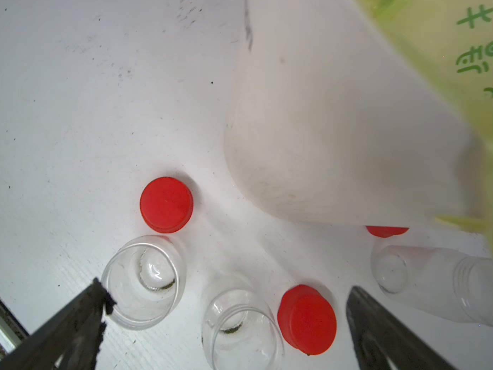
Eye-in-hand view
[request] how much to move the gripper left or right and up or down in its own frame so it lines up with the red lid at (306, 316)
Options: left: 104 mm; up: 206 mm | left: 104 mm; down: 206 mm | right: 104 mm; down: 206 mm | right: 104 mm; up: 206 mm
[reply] right: 104 mm; down: 206 mm
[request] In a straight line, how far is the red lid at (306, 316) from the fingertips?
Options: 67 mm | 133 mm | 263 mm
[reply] 263 mm
